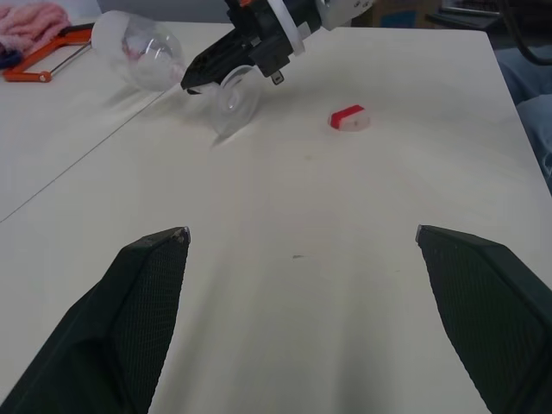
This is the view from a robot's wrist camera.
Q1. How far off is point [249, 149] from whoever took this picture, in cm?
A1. 31.4

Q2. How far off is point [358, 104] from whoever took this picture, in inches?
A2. 13.0

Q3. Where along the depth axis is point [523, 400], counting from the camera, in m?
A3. 0.062

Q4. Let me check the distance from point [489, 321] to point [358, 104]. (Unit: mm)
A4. 291

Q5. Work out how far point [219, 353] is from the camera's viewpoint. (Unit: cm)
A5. 17.3

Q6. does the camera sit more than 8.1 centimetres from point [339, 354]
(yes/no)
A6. yes

